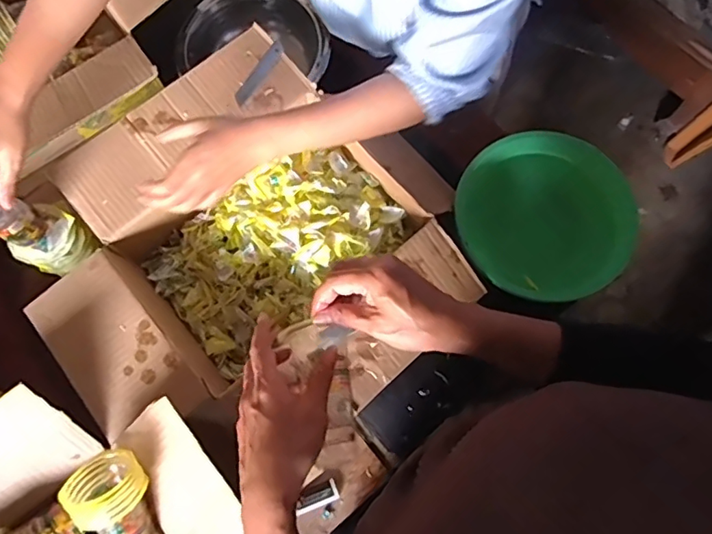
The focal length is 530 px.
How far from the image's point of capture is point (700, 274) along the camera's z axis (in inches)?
54.62

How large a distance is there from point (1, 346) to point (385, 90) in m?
0.698

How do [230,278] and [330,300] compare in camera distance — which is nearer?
[330,300]

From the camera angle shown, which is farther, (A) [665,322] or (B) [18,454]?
(A) [665,322]

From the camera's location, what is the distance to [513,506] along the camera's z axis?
29.2 centimetres

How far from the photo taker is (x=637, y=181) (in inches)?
60.33

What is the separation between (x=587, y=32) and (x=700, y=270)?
74.3cm

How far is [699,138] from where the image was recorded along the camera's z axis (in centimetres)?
136.9

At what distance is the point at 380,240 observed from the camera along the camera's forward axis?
68.7 centimetres

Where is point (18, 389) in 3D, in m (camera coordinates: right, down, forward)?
(-0.345, 0.125, 0.545)

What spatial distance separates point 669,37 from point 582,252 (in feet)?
3.071

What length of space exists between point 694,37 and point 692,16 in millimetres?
51

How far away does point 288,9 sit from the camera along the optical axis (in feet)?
2.649

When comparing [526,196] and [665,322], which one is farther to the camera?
[665,322]

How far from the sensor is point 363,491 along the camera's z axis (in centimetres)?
68.9

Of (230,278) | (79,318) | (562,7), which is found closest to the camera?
(79,318)

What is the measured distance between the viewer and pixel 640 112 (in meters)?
1.561

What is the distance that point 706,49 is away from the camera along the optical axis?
4.209 feet

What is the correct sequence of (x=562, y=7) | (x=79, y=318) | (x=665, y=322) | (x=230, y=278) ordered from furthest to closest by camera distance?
(x=562, y=7) → (x=665, y=322) → (x=230, y=278) → (x=79, y=318)

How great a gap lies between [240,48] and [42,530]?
60.2cm

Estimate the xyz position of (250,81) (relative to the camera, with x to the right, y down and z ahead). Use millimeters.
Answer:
(-139, -245, 704)

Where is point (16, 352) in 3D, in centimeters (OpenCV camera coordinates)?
(-52.1, 13.2, 81.9)

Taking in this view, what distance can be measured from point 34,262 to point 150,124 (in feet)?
0.737
